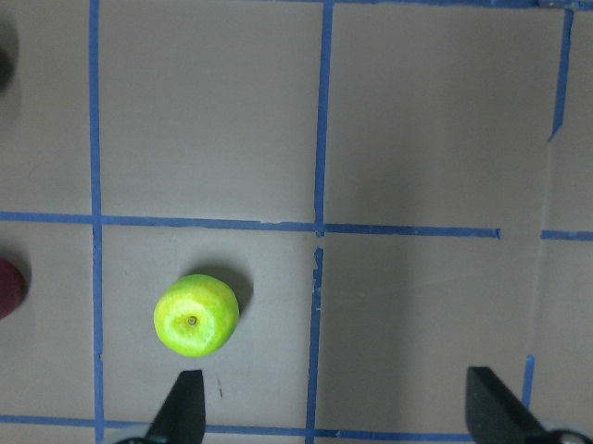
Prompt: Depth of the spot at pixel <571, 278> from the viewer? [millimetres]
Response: 471

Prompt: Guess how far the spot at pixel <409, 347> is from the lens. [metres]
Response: 0.489

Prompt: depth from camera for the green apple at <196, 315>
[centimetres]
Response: 40.8

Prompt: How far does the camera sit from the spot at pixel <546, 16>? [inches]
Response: 16.3

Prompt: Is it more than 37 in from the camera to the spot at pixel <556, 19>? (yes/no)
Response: No

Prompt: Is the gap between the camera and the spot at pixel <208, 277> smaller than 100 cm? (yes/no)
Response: Yes

